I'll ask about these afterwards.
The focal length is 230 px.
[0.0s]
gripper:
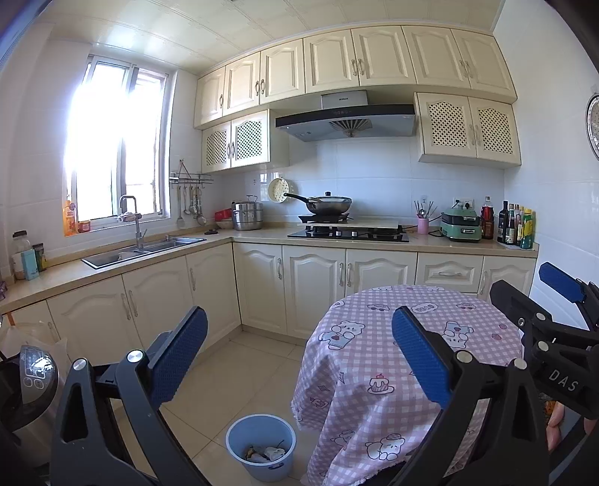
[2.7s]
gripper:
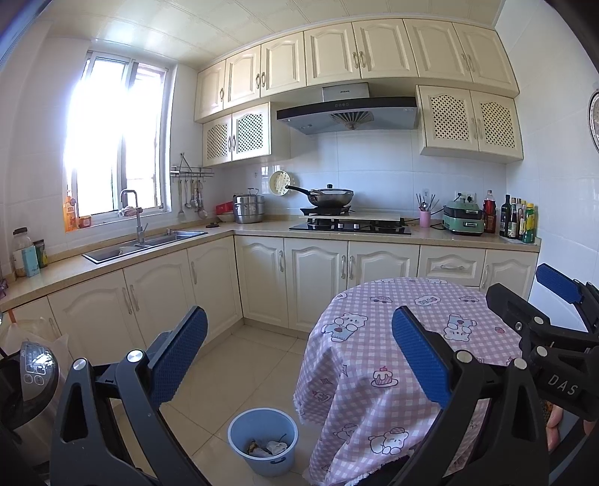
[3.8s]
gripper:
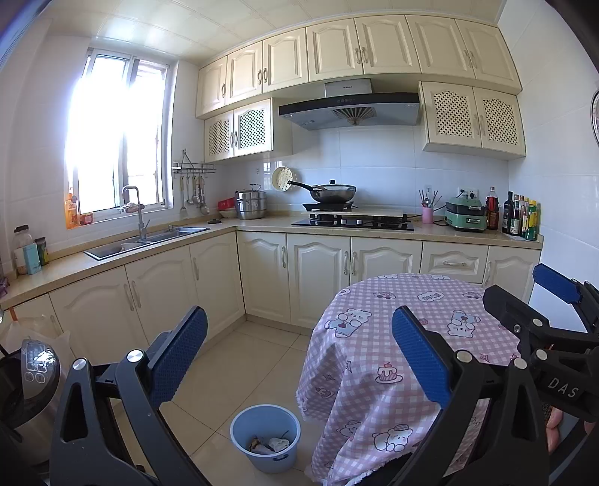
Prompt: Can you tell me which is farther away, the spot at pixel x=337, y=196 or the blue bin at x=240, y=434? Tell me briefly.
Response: The farther one is the spot at pixel x=337, y=196.

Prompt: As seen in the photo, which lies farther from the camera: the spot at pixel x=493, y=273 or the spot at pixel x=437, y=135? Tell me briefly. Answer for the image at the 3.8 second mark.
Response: That would be the spot at pixel x=437, y=135.

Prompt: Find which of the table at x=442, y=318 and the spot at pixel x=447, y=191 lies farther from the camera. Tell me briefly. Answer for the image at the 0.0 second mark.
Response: The spot at pixel x=447, y=191 sits farther back.

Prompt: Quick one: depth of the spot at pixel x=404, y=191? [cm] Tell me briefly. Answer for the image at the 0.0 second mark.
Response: 162 cm or so.

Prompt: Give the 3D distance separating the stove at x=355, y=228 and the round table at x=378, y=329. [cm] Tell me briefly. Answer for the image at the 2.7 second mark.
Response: Estimated: 92 cm.

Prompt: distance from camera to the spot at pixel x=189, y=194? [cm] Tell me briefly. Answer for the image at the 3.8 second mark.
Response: About 185 cm from the camera.

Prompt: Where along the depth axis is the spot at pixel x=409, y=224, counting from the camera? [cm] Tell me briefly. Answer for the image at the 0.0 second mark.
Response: Looks like 164 cm.

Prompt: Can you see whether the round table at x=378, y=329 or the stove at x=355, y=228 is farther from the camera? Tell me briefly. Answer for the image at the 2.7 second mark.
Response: The stove is more distant.

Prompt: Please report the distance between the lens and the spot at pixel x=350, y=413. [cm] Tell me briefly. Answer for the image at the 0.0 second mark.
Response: 38 cm, roughly.

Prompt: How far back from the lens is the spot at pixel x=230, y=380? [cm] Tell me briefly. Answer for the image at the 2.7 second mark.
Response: Close to 116 cm.

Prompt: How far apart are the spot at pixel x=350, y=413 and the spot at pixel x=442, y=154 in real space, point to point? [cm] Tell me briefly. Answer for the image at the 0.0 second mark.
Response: My estimate is 146 cm.

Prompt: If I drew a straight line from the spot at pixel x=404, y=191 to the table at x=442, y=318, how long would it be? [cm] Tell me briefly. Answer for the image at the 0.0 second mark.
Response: It's about 130 cm.

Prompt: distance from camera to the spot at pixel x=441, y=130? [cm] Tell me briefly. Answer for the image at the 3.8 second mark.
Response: Maybe 113 cm.

